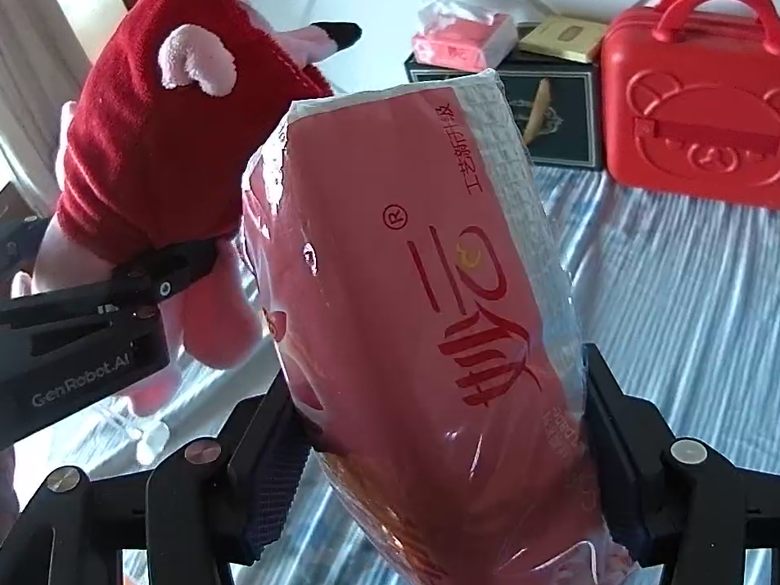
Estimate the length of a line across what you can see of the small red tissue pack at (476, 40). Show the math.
Physical size: about 12.3 cm
Opposite edges: (421, 28), (511, 49)
Apparent size = sqrt((511 - 421)^2 + (49 - 28)^2) = 92 px
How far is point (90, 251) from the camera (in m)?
0.152
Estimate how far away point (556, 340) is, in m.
0.093
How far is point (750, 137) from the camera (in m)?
0.518
